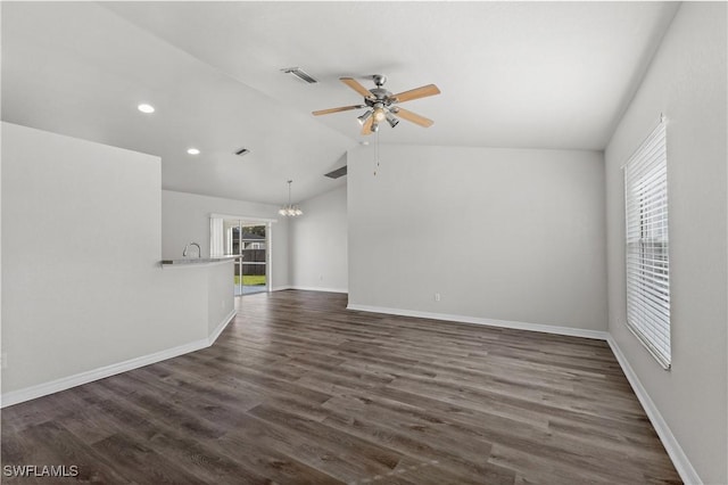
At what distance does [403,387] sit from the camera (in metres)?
2.91

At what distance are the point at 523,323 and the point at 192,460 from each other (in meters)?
4.65

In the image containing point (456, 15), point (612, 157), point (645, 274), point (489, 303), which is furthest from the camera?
point (489, 303)

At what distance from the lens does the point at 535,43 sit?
2229 millimetres

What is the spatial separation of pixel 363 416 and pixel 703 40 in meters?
2.97

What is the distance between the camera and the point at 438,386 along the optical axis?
9.64ft

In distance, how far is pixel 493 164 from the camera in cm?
517

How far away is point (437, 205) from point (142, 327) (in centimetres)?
460

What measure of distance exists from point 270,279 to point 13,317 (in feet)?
22.4

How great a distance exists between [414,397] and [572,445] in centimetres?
113

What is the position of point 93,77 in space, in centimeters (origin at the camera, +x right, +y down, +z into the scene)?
(-302, -184, 356)

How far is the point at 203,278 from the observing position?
159 inches

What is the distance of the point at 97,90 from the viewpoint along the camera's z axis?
3771mm

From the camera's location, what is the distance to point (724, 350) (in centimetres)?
138

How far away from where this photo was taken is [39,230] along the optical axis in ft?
9.11

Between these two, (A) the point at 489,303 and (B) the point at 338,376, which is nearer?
(B) the point at 338,376

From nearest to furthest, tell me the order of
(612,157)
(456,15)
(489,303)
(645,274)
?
1. (456,15)
2. (645,274)
3. (612,157)
4. (489,303)

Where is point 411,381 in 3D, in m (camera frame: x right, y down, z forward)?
(0.45, 1.33, 3.04)

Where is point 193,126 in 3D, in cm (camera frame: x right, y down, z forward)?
(-257, -174, 480)

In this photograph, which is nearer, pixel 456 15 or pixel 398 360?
pixel 456 15

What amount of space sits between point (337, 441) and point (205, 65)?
389 centimetres

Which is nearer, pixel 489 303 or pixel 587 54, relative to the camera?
pixel 587 54

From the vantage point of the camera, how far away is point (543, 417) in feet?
7.87
